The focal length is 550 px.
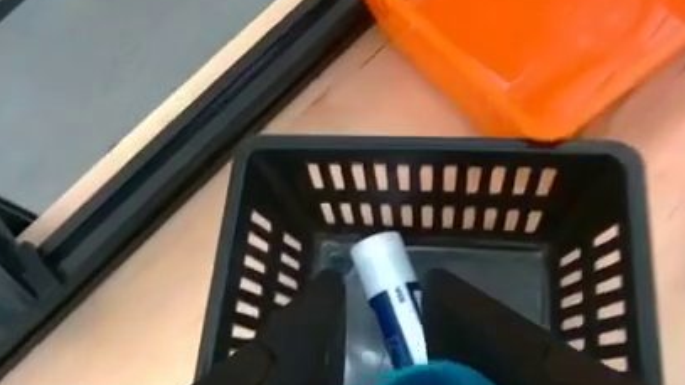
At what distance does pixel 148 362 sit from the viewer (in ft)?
0.652

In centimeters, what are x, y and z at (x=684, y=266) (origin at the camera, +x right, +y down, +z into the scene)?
(11.4, 2.5, 18.0)

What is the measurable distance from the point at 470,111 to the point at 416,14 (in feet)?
0.148

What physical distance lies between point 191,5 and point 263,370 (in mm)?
1460

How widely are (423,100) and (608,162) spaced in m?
0.089

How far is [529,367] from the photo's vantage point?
0.066 metres

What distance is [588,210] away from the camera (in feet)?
0.512

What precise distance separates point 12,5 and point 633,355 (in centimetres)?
179.8

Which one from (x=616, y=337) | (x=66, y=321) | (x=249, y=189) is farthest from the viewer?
(x=66, y=321)

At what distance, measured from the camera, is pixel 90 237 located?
20.3 centimetres

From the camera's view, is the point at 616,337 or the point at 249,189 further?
the point at 249,189

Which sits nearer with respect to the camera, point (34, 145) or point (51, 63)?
point (34, 145)

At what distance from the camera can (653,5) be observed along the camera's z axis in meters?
0.213

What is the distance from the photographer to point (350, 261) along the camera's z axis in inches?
7.63

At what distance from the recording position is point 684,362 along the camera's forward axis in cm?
17.0

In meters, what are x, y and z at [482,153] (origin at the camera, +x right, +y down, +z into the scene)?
(0.039, -0.011, 0.151)

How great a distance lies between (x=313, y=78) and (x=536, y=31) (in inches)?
3.59

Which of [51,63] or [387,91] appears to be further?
[51,63]

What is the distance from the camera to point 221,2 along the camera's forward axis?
137.1 centimetres

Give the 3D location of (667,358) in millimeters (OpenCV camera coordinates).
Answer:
(103, 53, 171)

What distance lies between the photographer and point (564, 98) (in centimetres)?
20.6

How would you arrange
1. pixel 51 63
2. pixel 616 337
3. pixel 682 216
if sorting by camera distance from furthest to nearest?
1. pixel 51 63
2. pixel 682 216
3. pixel 616 337

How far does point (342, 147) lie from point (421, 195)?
3.1 cm
